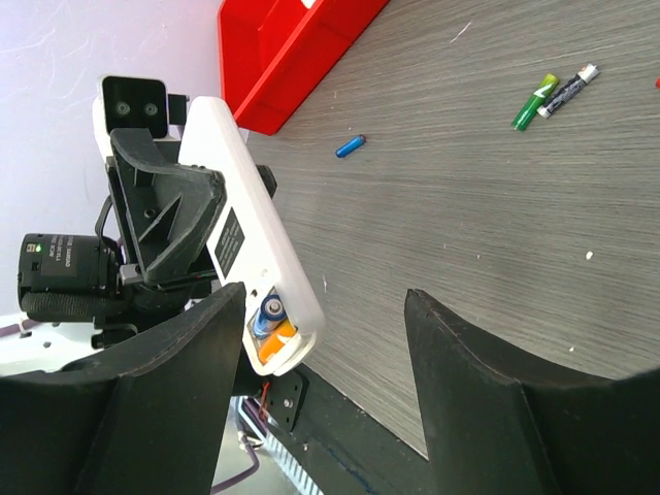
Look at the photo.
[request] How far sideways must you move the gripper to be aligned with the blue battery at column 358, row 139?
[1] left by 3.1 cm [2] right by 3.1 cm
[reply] [2] right by 3.1 cm
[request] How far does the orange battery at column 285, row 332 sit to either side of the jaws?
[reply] Left by 1.6 cm.
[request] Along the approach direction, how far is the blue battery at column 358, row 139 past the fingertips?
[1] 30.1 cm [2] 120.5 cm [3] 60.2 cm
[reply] [1] 30.1 cm
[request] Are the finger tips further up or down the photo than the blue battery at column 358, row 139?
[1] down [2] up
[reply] [1] down
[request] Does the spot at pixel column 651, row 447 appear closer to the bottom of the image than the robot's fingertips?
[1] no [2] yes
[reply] [2] yes
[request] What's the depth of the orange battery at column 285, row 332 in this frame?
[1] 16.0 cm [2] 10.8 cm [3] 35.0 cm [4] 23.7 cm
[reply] [1] 16.0 cm
